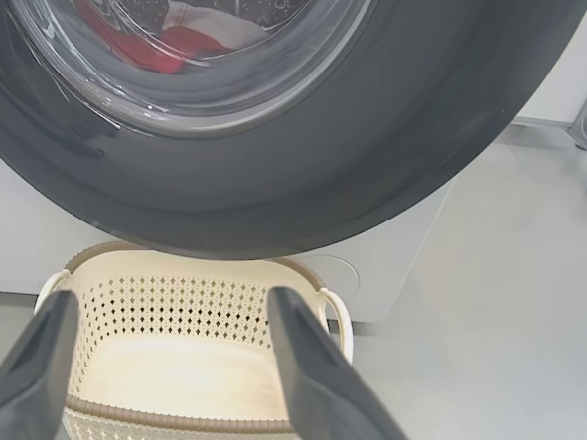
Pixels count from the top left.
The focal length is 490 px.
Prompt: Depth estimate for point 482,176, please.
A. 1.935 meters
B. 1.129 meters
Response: B

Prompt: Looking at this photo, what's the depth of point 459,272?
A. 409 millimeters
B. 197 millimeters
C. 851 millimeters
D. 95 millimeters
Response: C

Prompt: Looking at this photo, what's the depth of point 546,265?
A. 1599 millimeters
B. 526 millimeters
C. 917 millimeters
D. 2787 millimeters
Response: C

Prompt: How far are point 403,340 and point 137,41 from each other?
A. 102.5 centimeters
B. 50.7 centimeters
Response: B

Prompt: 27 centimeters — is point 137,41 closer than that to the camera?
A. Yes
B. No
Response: B

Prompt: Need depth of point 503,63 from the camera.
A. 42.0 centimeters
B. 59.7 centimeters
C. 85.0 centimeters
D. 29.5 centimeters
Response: D

